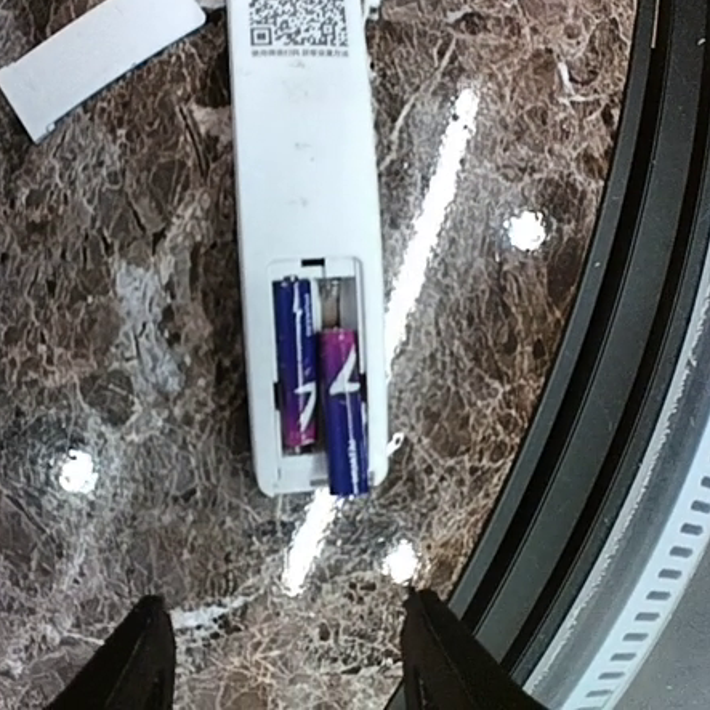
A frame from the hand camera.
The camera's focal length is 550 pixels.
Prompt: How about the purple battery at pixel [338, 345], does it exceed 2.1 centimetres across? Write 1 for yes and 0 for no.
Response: 0

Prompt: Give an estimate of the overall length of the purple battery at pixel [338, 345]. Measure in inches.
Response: ~1.6 inches

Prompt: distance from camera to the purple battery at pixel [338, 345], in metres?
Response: ~0.136 metres

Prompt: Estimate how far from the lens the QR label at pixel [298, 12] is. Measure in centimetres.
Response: ~12.6 centimetres

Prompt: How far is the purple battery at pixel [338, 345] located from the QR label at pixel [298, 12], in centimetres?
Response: ~8.7 centimetres

